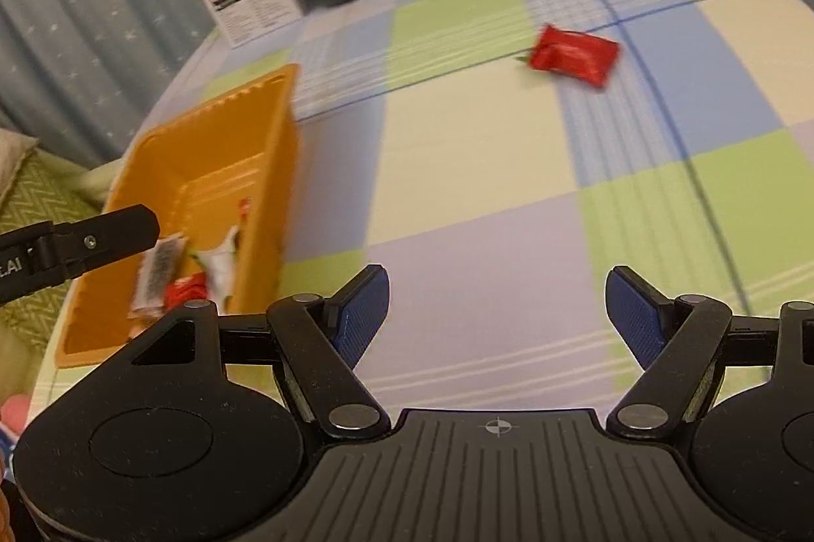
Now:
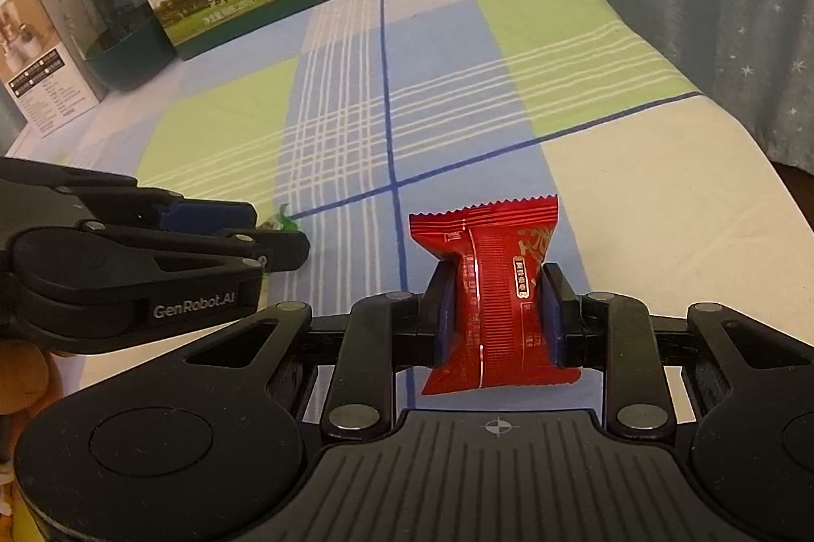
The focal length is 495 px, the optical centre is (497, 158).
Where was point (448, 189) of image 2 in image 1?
[653, 21]
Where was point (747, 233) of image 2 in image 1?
[809, 34]
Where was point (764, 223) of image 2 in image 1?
out of view
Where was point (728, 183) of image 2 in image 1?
[796, 17]
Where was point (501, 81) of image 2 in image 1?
out of view
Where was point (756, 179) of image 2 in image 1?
[810, 16]
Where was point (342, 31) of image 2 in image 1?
out of view
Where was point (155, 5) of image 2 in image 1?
out of view
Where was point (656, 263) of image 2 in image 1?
[768, 43]
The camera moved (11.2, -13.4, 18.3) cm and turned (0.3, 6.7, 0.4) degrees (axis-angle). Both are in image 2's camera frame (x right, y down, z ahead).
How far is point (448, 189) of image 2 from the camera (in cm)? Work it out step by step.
In image 1: (653, 21)
Lens distortion: too large to triangulate
Estimated depth ≈ 23.9 cm
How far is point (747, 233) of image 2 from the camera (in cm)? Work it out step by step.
In image 1: (809, 34)
Lens distortion: too large to triangulate
Estimated depth ≈ 18.6 cm
